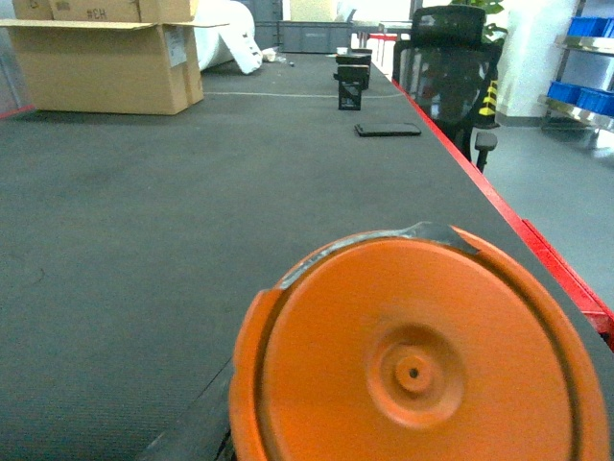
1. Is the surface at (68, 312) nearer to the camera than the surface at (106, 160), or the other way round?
surface at (68, 312)
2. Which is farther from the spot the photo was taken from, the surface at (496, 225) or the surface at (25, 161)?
surface at (25, 161)
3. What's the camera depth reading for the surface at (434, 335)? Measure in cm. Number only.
7.2
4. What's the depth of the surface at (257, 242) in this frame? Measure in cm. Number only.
55.2
